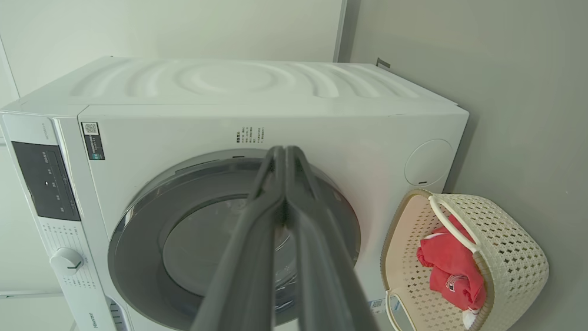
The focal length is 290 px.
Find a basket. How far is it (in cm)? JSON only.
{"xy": [508, 254], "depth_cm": 35.8}
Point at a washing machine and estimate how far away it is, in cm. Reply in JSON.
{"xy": [140, 138], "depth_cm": 40.7}
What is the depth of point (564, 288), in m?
0.37
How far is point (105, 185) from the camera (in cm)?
43.4
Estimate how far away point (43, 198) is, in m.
0.43
